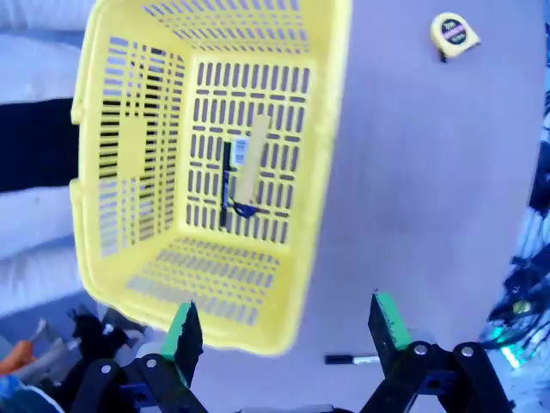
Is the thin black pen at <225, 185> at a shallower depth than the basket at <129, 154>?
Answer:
no
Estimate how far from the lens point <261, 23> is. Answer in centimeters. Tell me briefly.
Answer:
I'd say 28.6 centimeters.
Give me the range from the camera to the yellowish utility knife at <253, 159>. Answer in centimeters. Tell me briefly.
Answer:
Somewhere near 42.0 centimeters.
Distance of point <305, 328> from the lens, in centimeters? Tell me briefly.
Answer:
Maybe 48.2 centimeters.
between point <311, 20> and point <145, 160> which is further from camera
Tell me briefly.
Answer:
point <145, 160>
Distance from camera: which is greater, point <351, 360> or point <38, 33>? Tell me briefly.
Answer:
My answer is point <351, 360>.
